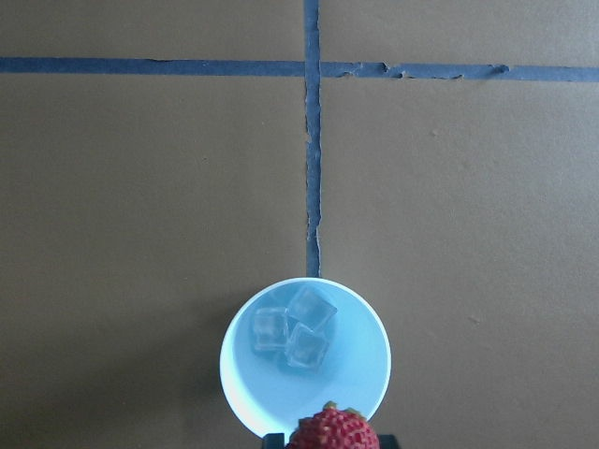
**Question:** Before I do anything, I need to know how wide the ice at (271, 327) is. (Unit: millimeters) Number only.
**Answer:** 21

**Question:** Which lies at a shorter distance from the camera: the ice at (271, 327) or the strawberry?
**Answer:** strawberry

